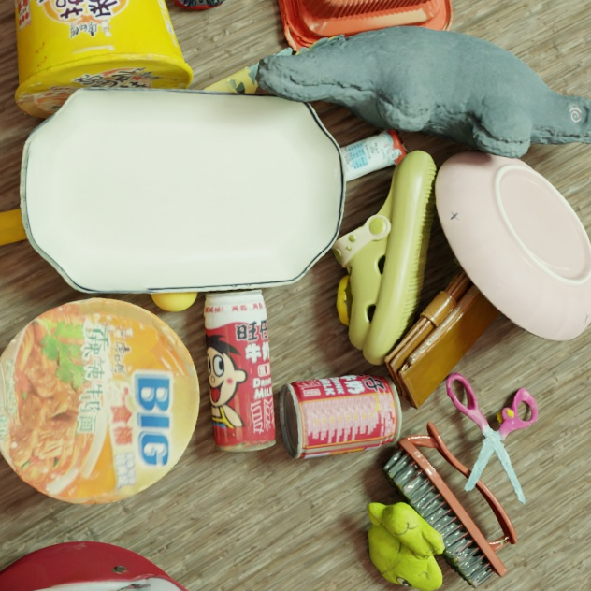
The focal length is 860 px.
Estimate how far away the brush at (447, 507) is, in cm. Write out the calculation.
Edge pixels: (406, 436), (503, 575)
Physical span across the line of sight ≈ 15.3 cm
Span in pixels = √((503 − 406)² + (575 − 436)²) = 169 px
Depth = focal length × physical span ÷ span in pixels = 860 × 15.3 ÷ 169 = 77.9 cm
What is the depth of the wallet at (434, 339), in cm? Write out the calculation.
Edge pixels: (483, 295), (400, 394)
Physical span across the line of sight ≈ 11.4 cm
Span in pixels = √((483 − 400)² + (394 − 295)²) = 129 px
Depth = focal length × physical span ÷ span in pixels = 860 × 11.4 ÷ 129 = 76.0 cm
